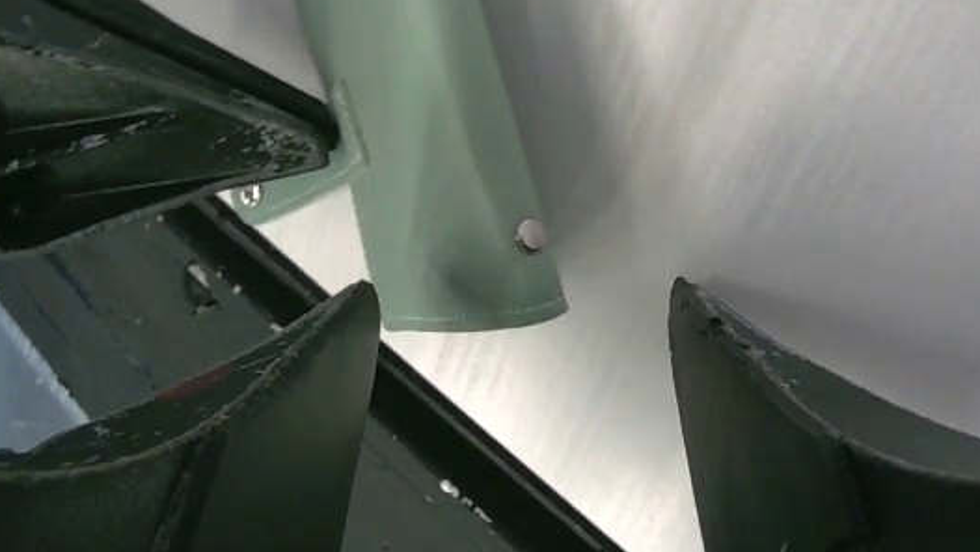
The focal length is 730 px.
How far does the black base rail at (487, 491) sit from the gripper fingertips in cm? Answer: approx. 7.3 centimetres
How far does the holder at (412, 62) sit from the gripper fingertips in cm? Answer: approx. 5.2 centimetres
